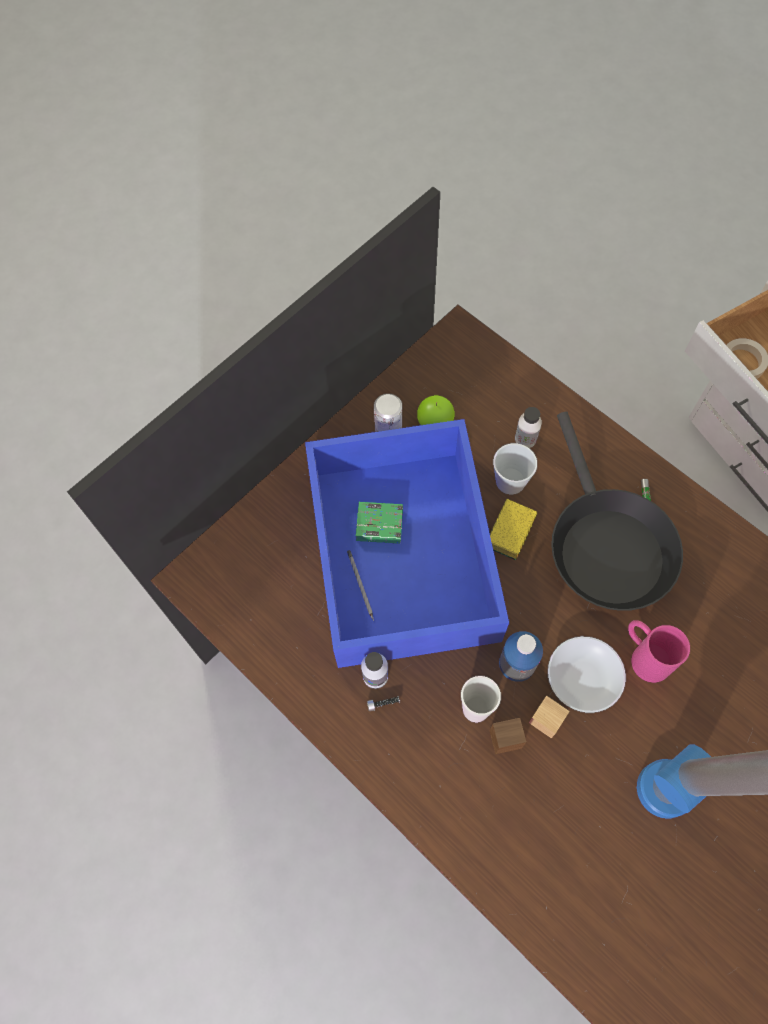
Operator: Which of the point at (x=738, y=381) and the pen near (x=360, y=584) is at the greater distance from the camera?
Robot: the point at (x=738, y=381)
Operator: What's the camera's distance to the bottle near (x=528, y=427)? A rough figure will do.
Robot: approx. 1.7 m
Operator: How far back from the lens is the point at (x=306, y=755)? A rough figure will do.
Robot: approx. 2.3 m
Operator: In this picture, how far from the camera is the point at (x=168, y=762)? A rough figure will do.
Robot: approx. 2.3 m
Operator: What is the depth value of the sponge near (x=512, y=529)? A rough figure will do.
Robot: approx. 1.7 m
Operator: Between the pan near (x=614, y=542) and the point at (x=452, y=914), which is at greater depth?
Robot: the point at (x=452, y=914)
